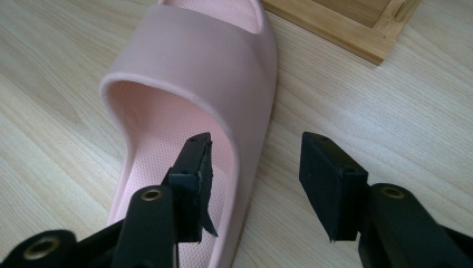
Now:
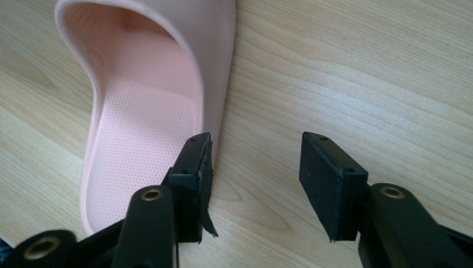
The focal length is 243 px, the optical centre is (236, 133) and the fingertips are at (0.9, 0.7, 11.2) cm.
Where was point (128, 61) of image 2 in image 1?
[162, 119]
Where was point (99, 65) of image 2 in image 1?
[133, 124]
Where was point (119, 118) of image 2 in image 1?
[148, 177]
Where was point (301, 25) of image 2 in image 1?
[341, 95]
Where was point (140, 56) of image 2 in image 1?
[174, 114]
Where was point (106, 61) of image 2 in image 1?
[140, 120]
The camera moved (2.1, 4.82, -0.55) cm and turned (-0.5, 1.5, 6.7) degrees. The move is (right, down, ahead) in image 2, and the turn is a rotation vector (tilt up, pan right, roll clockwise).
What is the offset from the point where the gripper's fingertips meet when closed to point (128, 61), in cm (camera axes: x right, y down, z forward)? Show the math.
In image 1: (162, 119)
Lens distortion: small
Without the rotation = (162, 119) rotated by (0.5, -1.5, -6.7) degrees = (154, 126)
Shift in y = 126 - 61 = 65 px
Pixels from centre = 126 - 133 = -7 px
Depth = (focal length * move down - pixels from centre * move ahead) / shift = (243 * 4.82 - (-7) * (-0.55)) / 65 = (1171.26 - 3.85) / 65 = 1167.41 / 65 = 18.0 cm
Right of the camera = (x - centre x) * depth / focal length = (128 - 236) * 18.0 / 243 = -8.0 cm
Down from the camera = (y - centre y) * depth / focal length = (61 - 133) * 18.0 / 243 = -5.3 cm
From the fingertips = (right, down, depth) - fingertips = (-8.0, -5.3, 18.0) - (0.9, 0.7, 11.2) = (-8.9, -6.0, 6.8) cm
Is that point where the fingertips would close? no
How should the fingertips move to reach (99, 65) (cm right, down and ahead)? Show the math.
In image 1: (133, 124)
Lens distortion: small
Without the rotation = (133, 124) rotated by (0.5, -1.5, -6.7) degrees = (125, 134)
Shift in y = 134 - 65 = 69 px
Pixels from centre = 134 - 133 = 1 px
Depth = (focal length * move down - pixels from centre * move ahead) / shift = (243 * 4.82 - 1 * (-0.55)) / 69 = (1171.26 - (-0.55)) / 69 = 1171.81 / 69 = 17.0 cm
Right of the camera = (x - centre x) * depth / focal length = (99 - 236) * 17.0 / 243 = -9.6 cm
Down from the camera = (y - centre y) * depth / focal length = (65 - 133) * 17.0 / 243 = -4.8 cm
From the fingertips = (right, down, depth) - fingertips = (-9.6, -4.8, 17.0) - (0.9, 0.7, 11.2) = (-10.5, -5.5, 5.8) cm
Is that point where the fingertips would close? no
